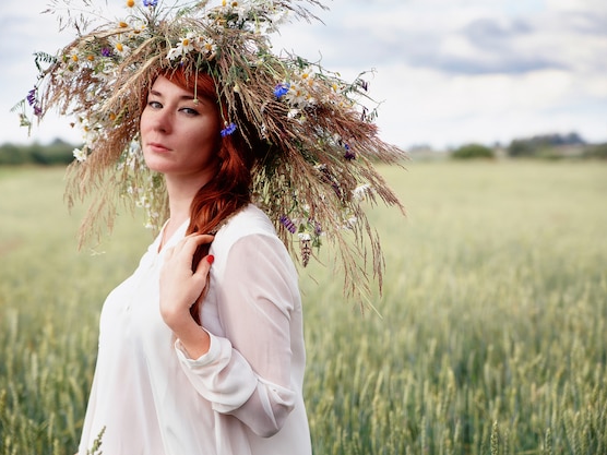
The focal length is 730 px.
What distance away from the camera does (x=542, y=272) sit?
24.9ft

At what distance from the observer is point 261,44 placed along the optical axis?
216cm

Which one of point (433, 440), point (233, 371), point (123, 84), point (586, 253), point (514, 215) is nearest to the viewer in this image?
point (233, 371)

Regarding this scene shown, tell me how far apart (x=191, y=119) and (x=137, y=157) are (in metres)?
0.68

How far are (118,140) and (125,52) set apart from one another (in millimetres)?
375

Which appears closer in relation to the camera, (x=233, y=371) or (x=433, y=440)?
(x=233, y=371)

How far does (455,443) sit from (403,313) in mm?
2391

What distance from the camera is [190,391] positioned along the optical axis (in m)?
1.90

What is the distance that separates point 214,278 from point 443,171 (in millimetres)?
30662

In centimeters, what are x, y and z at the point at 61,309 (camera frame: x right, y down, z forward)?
(-199, 67, 601)

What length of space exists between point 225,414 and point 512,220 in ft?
40.3

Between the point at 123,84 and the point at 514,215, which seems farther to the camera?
the point at 514,215

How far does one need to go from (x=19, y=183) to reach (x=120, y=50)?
3193 cm

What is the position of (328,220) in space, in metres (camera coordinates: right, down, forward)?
(0.07, -0.02, 2.14)

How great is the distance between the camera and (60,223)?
15.7 meters

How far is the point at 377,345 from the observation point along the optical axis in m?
4.56

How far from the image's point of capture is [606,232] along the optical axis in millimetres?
11365

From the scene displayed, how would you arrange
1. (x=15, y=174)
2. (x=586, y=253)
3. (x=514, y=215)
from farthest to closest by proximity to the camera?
(x=15, y=174) > (x=514, y=215) > (x=586, y=253)

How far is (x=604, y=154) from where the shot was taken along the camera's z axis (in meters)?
46.6

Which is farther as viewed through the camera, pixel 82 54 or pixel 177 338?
pixel 82 54

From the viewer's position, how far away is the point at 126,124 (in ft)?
8.14

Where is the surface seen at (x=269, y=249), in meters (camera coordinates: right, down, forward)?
(-0.09, 0.05, 1.83)

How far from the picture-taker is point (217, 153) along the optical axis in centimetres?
211
